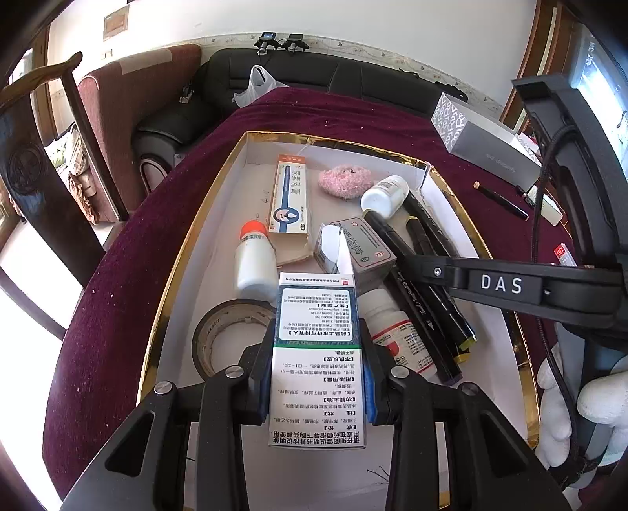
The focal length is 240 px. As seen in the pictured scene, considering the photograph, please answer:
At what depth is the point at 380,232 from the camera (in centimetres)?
18.9

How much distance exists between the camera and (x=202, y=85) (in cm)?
102.2

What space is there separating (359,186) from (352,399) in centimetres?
18.4

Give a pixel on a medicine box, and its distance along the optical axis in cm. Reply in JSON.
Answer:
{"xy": [316, 354], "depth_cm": 8.4}

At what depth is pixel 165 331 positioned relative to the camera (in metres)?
0.097

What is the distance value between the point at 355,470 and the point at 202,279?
151 millimetres

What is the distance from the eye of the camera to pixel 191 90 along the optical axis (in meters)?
1.012

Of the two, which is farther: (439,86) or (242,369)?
(439,86)

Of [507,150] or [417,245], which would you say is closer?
[417,245]

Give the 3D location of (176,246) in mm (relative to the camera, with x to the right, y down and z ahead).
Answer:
(-104, -15, 160)

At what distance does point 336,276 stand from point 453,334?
9.7cm

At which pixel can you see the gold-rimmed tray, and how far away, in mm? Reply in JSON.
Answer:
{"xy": [184, 252], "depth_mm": 117}

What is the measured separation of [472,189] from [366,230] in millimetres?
314

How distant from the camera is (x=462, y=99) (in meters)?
1.102

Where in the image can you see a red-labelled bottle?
(396, 334)

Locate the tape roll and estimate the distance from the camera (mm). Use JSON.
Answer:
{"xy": [223, 334], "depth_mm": 130}

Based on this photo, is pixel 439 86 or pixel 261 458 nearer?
pixel 261 458

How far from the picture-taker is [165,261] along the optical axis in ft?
0.491

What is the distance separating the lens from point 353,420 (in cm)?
7.0

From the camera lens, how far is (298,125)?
0.349 metres

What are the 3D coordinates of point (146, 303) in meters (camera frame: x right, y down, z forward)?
(-0.109, 0.024, 0.127)
